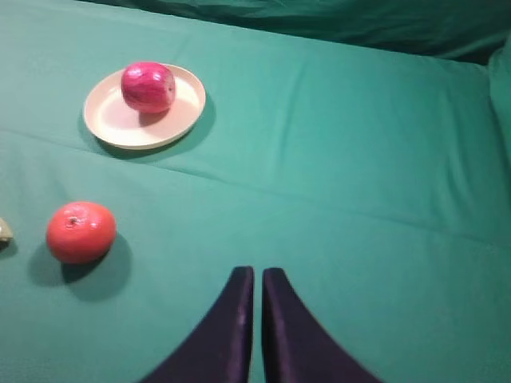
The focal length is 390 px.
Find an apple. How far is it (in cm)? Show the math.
Position in the image: (81, 233)
Edges: (81, 201), (81, 262)
Apparent span = 262 - 201 = 61 px
Physical span: about 7.3 cm
Depth = focal length * physical span / apparent span = 390 * 7.3 / 61 = 46.7 cm
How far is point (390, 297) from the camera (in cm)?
45.3
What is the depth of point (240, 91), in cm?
65.8
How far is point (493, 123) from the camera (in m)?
0.605
